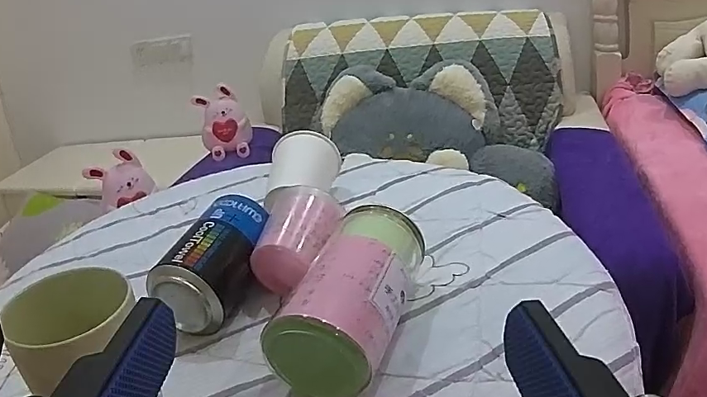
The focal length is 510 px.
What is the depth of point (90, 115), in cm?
169.0
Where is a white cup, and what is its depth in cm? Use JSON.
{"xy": [306, 158], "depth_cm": 48.2}
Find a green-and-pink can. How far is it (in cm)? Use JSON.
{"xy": [329, 337], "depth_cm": 24.8}
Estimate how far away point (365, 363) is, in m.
0.249
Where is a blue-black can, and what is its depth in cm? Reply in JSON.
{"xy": [201, 277], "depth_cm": 32.5}
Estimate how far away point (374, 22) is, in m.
1.215
